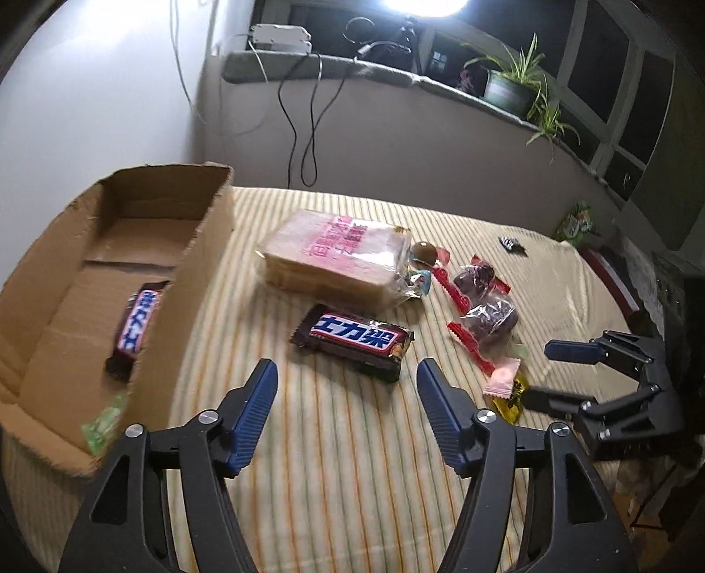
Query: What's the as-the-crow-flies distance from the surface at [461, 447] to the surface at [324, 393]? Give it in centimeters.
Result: ~10.7 centimeters
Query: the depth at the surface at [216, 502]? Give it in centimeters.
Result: ~4.1 centimeters
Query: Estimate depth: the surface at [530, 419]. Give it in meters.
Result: ~0.166 meters
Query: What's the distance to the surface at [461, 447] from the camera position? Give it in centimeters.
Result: ~6.6 centimeters
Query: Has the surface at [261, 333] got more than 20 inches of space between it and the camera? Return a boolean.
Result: false
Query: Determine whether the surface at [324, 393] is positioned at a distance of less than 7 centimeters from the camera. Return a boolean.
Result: false
